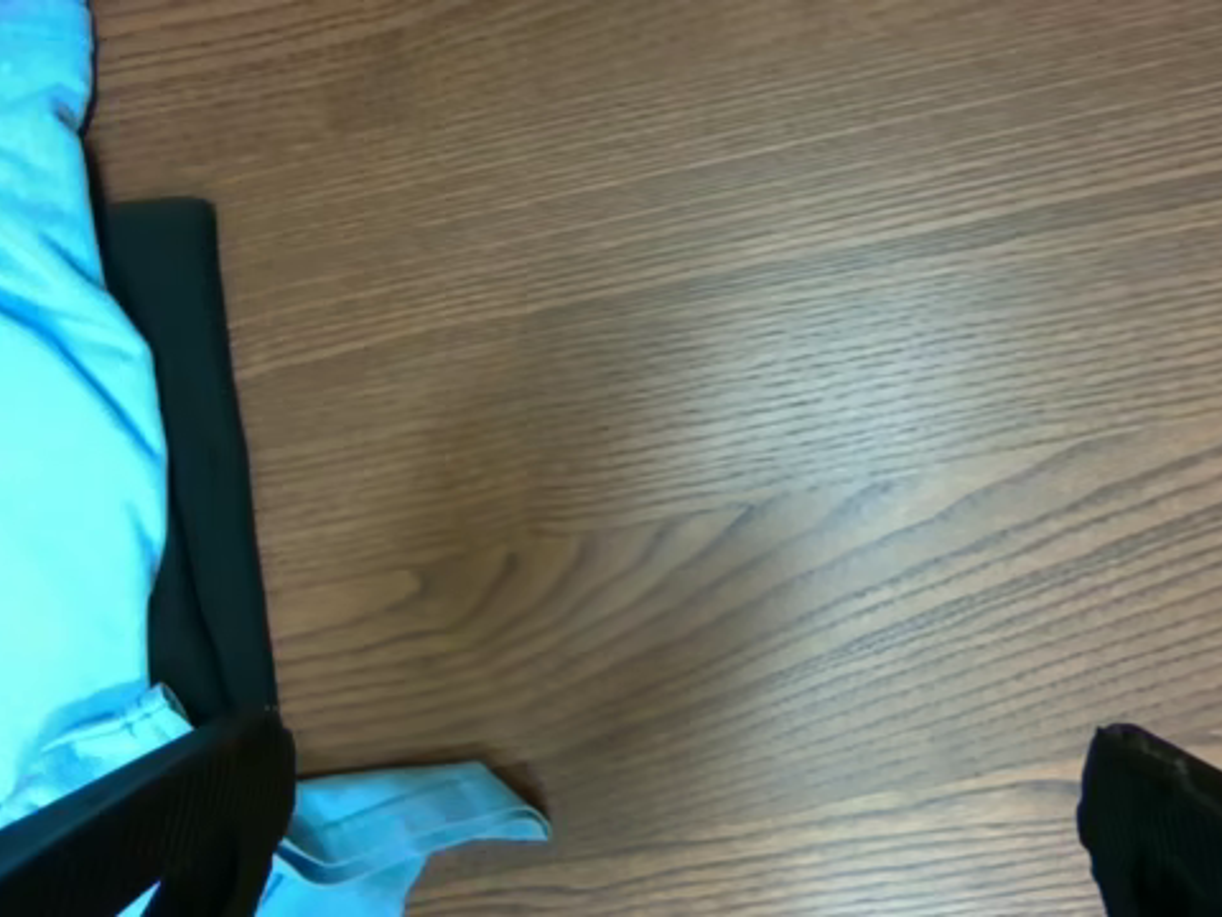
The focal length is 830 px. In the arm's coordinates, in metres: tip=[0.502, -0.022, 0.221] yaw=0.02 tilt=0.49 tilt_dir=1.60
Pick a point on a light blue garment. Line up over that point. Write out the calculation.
Light blue garment: pixel (19, 447)
Spot straight below the gripper: (690, 566)
Offset right in the image: about -0.248 m
Offset up in the image: about 0.042 m
Image right, in the arm's axes = (cos(yaw), sin(yaw)) = (cos(0.02), sin(0.02)) = (1.000, 0.020)
Image up, in the arm's axes = (-sin(yaw), cos(yaw)) = (-0.020, 1.000)
Move = offset right * image right + offset up * image up = -0.248 * (1.000, 0.020) + 0.042 * (-0.020, 1.000) = (-0.249, 0.037) m
New position = tip + move = (0.502, -0.022) + (-0.249, 0.037) = (0.253, 0.015) m
Distance to move = sqrt((-0.249)^2 + 0.037^2) = 0.252 m
Lined up to begin with (within 0.02 m)? 0.252 >= 0.02, so no
